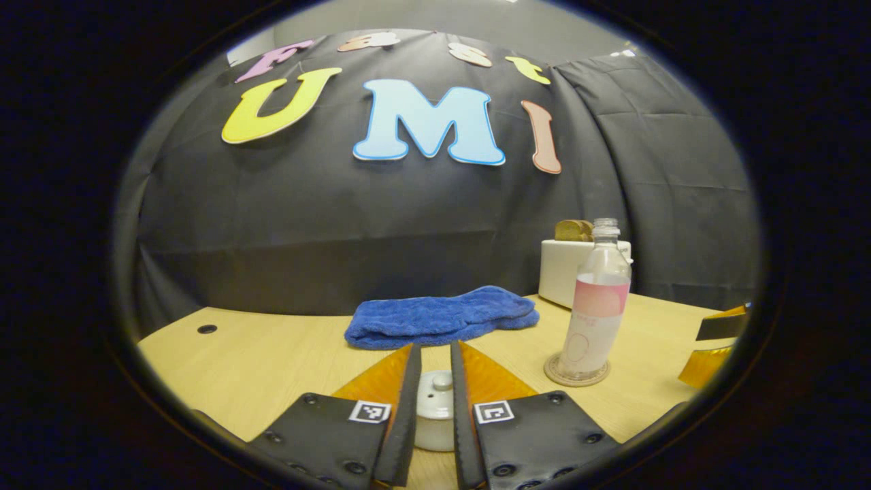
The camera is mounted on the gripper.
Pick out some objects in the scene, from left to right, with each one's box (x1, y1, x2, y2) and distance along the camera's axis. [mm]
blue towel: [345, 286, 539, 349]; 340 mm
blue letter M: [353, 79, 505, 165]; 462 mm
white toaster: [538, 240, 633, 308]; 444 mm
round cork coaster: [544, 353, 610, 387]; 223 mm
clear plastic bottle: [545, 218, 631, 386]; 161 mm

